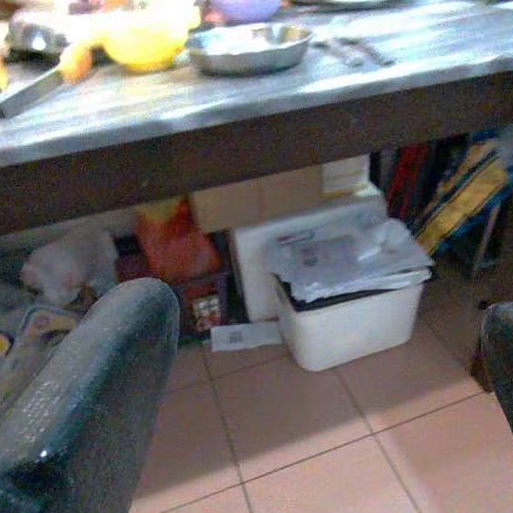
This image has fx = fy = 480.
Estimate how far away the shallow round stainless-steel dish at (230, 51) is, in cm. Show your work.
True size: about 14.3 cm
Opposite edges: (189, 55), (308, 44)
Size in pixels = sqrt((308 - 189)^2 + (55 - 44)^2) = 120 px
Depth = focal length * true size / size in pixels = 480 * 14.3 / 120 = 57.2 cm
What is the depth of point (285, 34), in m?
0.613
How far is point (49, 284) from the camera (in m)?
0.997
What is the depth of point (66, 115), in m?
0.503
